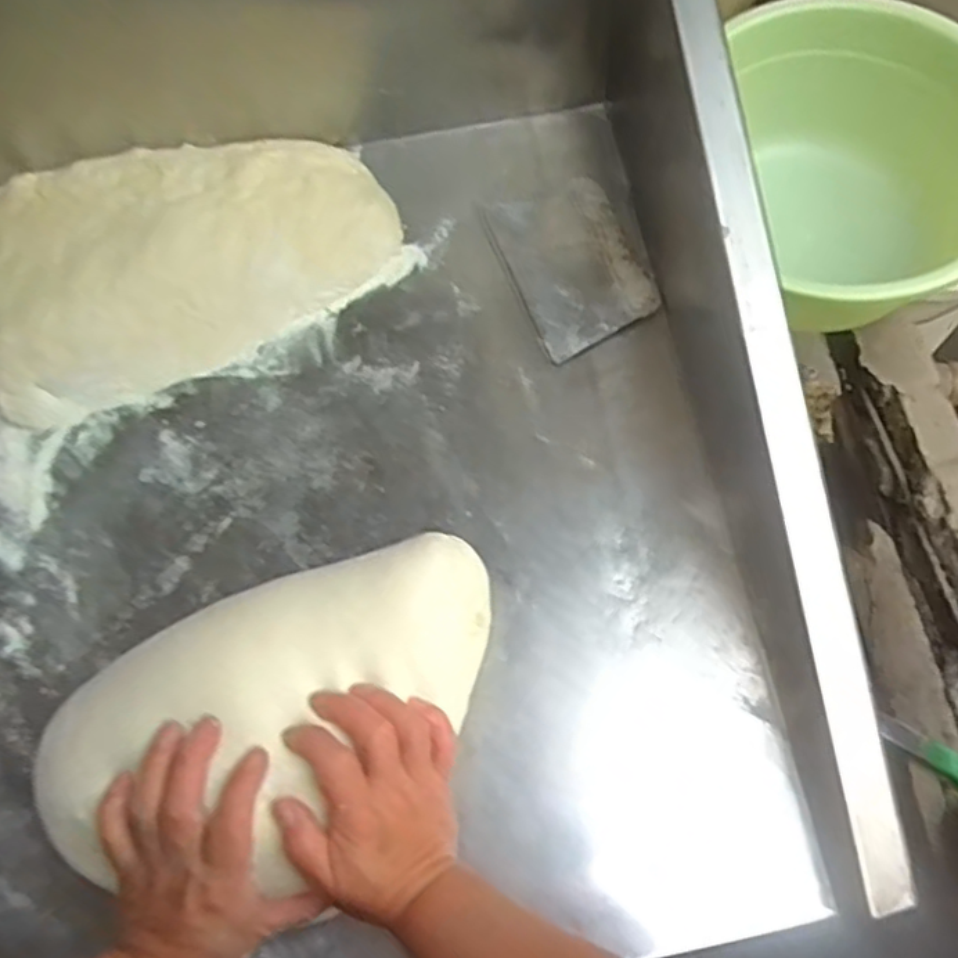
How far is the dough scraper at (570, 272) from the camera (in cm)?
70.1
